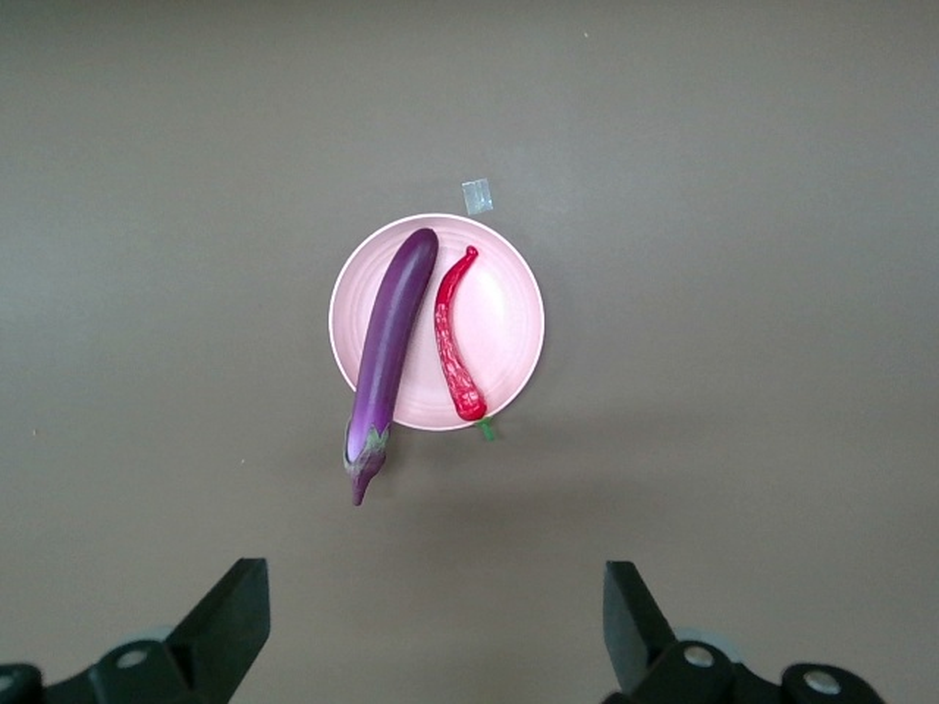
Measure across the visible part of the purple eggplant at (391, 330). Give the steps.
Physical span ≈ 23.4 cm
Edge pixels: (352, 487), (417, 231)
Span in the image = √((417 - 352)² + (487 - 231)²) = 264 px
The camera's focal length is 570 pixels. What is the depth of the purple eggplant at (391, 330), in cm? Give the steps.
Depth = focal length · physical span / span in the image = 570 · 23.4 / 264 = 50.5 cm
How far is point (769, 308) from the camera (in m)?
0.517
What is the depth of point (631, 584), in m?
0.132
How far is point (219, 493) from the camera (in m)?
0.574
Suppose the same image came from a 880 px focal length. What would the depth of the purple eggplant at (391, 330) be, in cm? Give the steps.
Depth = focal length · physical span / span in the image = 880 · 23.4 / 264 = 78.0 cm
